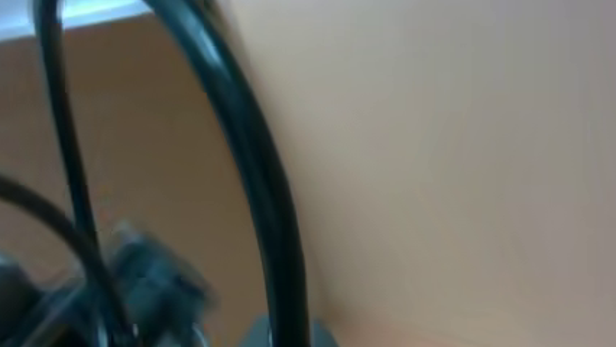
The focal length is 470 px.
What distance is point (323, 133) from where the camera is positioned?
0.908m

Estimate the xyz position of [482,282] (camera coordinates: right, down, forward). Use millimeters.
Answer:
(257, 161, 701)

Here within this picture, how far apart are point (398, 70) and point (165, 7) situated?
66.9 centimetres

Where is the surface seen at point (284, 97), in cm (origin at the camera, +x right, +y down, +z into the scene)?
(-5.0, -15.9, 97.6)

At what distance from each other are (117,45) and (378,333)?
0.774 m

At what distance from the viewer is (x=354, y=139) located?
83.6cm

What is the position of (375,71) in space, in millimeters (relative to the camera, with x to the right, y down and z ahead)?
(106, -162, 746)

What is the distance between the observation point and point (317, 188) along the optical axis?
980mm

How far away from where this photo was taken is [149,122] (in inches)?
37.03

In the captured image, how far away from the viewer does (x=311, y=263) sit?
1072 millimetres

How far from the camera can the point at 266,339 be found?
7.9 cm

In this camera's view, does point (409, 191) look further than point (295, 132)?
No

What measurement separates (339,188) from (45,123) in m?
0.569

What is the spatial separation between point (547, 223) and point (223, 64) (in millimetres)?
608

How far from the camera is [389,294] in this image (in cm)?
89.4

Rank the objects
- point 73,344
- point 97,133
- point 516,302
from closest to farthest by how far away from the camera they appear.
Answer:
point 73,344, point 516,302, point 97,133

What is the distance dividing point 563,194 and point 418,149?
0.713 ft

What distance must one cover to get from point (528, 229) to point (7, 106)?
34.84 inches

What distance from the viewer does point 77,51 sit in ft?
2.909

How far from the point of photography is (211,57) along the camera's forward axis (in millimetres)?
68

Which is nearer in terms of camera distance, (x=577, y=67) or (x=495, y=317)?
(x=577, y=67)

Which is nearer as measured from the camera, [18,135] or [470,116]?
[470,116]

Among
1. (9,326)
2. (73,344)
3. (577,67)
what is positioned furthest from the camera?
(577,67)
